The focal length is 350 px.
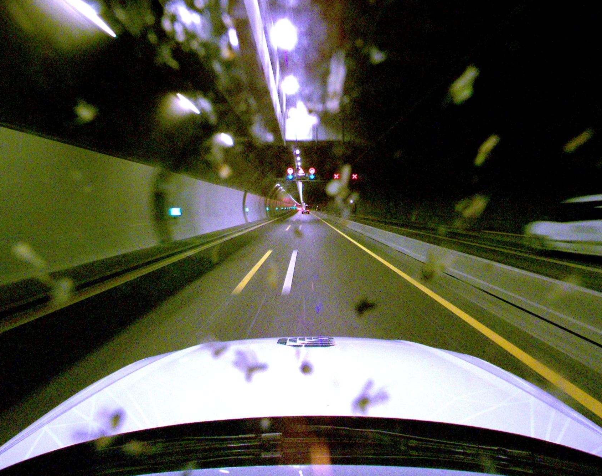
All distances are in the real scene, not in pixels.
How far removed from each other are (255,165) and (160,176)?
16.5 metres

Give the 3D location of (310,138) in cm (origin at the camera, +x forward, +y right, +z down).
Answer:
(1929, 50, -561)

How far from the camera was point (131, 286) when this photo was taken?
276 inches

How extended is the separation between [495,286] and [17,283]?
8725mm

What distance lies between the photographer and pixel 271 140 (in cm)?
1920

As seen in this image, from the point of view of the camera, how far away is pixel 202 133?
1539cm

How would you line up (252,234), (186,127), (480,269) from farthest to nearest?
(252,234)
(186,127)
(480,269)

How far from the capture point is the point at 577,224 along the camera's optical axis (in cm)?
919

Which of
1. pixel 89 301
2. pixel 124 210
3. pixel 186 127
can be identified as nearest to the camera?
pixel 89 301

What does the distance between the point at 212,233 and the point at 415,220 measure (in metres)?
21.0

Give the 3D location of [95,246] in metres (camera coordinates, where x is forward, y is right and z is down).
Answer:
(9.66, -5.74, 0.21)

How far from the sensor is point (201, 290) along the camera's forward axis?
21.6 feet

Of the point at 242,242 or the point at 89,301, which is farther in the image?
the point at 242,242

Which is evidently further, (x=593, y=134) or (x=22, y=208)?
(x=593, y=134)

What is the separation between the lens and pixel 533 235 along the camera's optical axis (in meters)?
10.8

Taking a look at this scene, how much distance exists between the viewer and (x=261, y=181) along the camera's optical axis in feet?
129

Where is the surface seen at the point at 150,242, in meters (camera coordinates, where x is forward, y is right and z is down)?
(12.96, -5.64, 0.12)

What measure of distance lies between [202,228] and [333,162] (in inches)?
942

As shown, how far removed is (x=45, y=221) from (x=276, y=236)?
11.6 m

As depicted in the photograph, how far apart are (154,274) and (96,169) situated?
152 inches

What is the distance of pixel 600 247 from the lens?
863cm

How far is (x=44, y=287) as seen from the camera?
6.51 m

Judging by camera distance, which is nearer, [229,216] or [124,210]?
[124,210]
